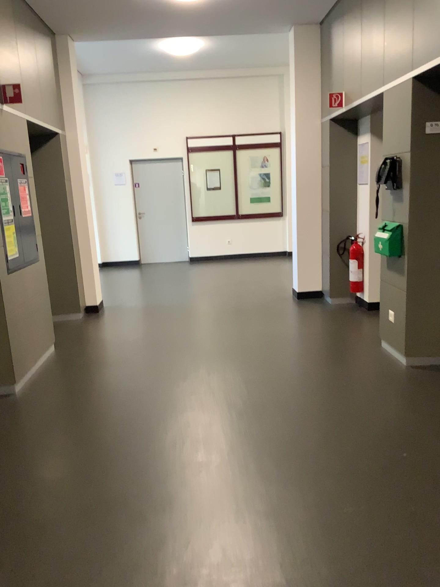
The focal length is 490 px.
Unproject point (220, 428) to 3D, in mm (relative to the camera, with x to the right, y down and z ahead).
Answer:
(-5, 823, 2930)

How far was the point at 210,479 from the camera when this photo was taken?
95.9 inches

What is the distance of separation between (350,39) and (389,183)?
162cm

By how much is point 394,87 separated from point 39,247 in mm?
3092

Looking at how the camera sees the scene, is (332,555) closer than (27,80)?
Yes

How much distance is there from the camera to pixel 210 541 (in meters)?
2.02

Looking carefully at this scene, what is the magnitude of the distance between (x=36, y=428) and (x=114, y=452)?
2.14 ft

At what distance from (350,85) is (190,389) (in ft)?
10.0

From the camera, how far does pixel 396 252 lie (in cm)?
366

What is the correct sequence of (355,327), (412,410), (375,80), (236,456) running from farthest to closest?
(355,327) > (375,80) > (412,410) > (236,456)

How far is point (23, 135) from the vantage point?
3904 millimetres

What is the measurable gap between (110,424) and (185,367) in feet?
3.41

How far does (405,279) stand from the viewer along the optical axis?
3568mm

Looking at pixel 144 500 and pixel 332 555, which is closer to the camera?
pixel 332 555

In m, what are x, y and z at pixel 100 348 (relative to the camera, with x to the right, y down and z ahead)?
(-1.12, 0.53, 4.55)

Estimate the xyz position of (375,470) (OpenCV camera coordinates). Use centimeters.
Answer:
(78, 89, 245)

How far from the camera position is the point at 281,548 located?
1.96m

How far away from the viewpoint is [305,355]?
414cm

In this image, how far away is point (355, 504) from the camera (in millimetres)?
2203

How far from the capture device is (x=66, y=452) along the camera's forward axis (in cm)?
276

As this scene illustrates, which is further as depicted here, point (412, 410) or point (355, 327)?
point (355, 327)

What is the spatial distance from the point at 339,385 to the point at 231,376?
81 cm

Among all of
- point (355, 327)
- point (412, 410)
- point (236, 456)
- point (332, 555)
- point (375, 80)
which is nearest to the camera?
point (332, 555)
